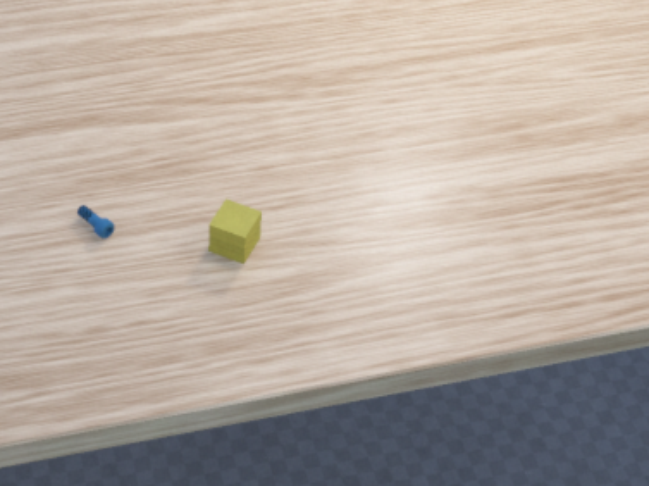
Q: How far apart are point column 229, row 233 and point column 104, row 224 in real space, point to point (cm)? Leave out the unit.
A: 10.4
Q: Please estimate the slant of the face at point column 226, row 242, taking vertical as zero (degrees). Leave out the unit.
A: 1
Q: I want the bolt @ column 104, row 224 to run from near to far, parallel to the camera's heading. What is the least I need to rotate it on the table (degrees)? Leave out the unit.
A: 52
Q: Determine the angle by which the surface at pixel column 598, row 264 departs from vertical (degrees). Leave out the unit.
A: 90
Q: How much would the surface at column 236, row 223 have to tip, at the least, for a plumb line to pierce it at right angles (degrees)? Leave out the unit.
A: 1
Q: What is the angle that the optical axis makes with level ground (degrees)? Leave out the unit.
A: 48
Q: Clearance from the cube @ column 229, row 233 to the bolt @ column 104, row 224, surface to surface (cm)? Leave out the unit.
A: 7.9
